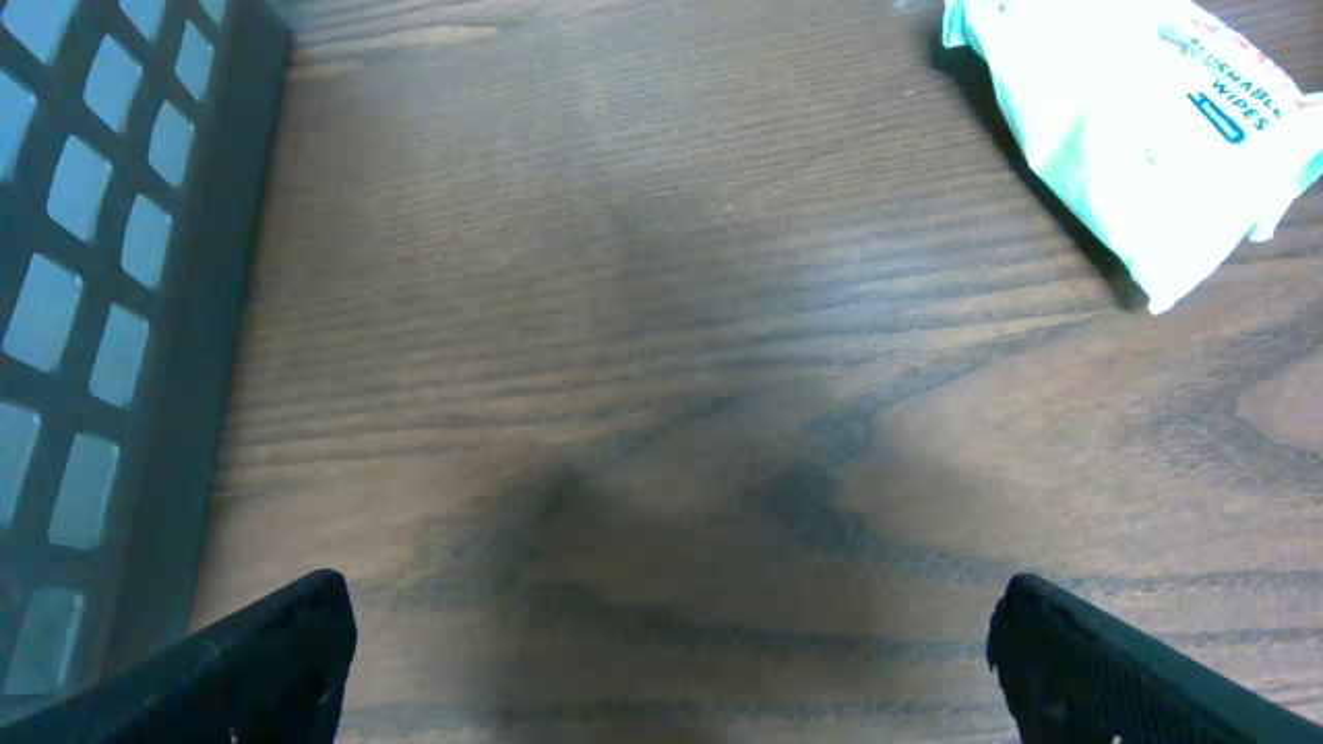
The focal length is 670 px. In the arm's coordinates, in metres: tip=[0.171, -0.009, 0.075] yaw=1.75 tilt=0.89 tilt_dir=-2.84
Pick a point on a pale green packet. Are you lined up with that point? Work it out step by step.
Pale green packet: at (1164, 125)
Spot straight below the gripper: (708, 639)
Gap right in the image ≈ 0.130 m
Gap up in the image ≈ 0.130 m
Image right, in the arm's axes = (cos(yaw), sin(yaw)) = (cos(1.75), sin(1.75)) = (-0.178, 0.984)
Image up, in the arm's axes = (-sin(yaw), cos(yaw)) = (-0.984, -0.178)
Move = gap right * image right + gap up * image up = 0.130 * (-0.178, 0.984) + 0.130 * (-0.984, -0.178) = (-0.151, 0.105) m
New position = tip + move = (0.171, -0.009) + (-0.151, 0.105) = (0.020, 0.096) m
Length of the move = sqrt((-0.151)^2 + 0.105^2) = 0.184 m
Lined up (within 0.02 m)? 0.184 >= 0.02, so no
